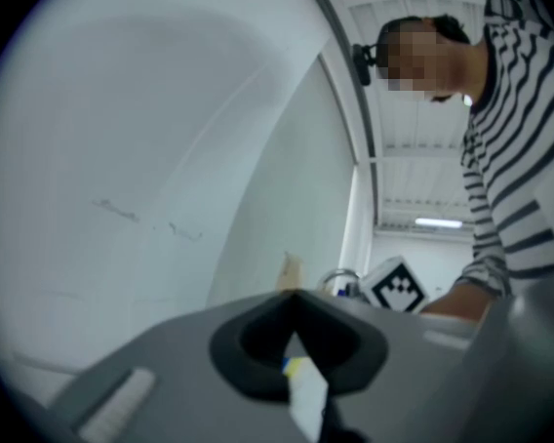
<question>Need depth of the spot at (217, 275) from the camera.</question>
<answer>~37.6 centimetres</answer>
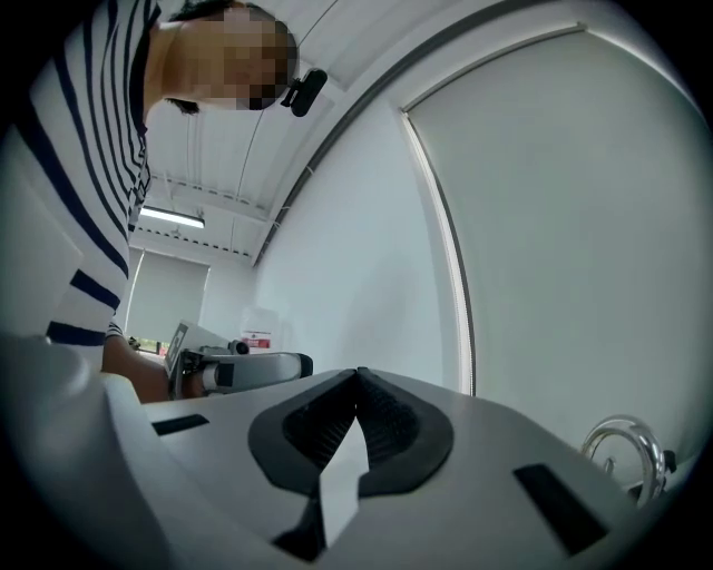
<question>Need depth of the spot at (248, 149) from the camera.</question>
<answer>~122.8 centimetres</answer>
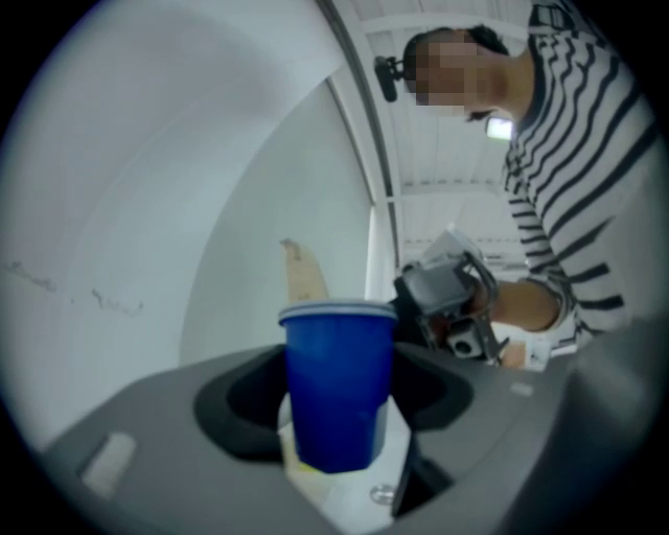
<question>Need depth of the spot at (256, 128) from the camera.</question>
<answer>~33.1 centimetres</answer>
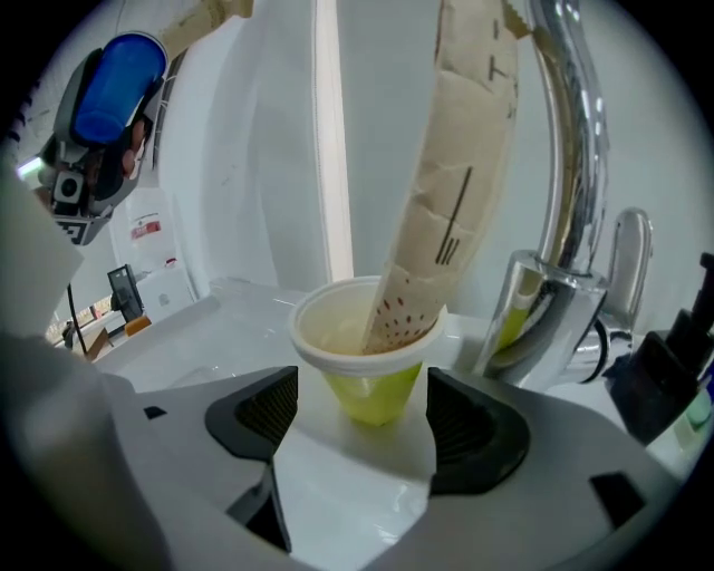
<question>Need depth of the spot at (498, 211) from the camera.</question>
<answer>~19.4 centimetres</answer>
